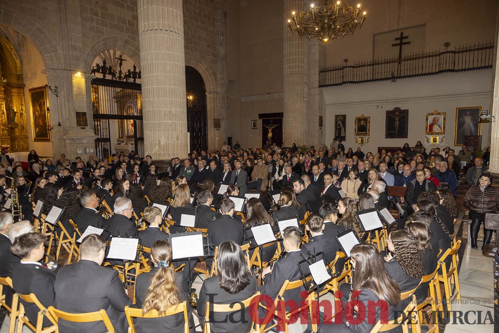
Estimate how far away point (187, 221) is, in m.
4.785
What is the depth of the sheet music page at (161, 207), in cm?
542.6
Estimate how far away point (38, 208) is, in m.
5.676
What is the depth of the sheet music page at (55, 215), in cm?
500.8
